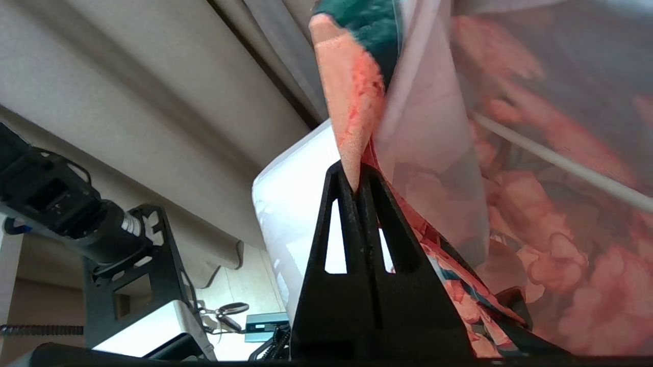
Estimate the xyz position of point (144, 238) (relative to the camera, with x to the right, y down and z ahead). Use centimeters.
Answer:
(-31.4, 9.5, 56.0)

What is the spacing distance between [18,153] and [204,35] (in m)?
0.724

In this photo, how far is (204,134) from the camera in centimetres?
107.2

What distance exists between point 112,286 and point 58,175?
22.2 cm

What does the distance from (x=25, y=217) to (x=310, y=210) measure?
1.527 ft

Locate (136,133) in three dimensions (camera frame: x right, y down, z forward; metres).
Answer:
(-0.533, -0.140, 0.916)

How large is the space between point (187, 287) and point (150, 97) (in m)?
0.620

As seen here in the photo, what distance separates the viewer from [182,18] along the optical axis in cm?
88.6

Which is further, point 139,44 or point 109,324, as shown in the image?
point 139,44

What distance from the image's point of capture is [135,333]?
0.464 m

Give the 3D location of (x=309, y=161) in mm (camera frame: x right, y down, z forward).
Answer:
(-42, -52, 787)

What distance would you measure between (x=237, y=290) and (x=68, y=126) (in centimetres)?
93.4

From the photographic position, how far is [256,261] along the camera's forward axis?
1.499m

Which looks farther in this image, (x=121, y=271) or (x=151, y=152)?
(x=151, y=152)

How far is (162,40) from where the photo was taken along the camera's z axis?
2.837 ft

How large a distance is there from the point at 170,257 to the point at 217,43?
0.717 metres

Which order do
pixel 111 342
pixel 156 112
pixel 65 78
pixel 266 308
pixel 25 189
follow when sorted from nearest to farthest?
pixel 25 189
pixel 111 342
pixel 65 78
pixel 156 112
pixel 266 308

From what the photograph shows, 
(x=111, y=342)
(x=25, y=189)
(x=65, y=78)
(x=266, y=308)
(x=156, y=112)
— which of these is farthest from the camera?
(x=266, y=308)

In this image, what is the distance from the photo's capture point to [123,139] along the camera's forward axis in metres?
0.900

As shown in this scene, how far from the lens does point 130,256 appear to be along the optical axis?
1.809 feet

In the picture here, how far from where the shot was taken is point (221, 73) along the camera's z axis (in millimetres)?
1038

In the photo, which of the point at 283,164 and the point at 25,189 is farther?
the point at 283,164

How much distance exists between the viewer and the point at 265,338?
3.957 ft
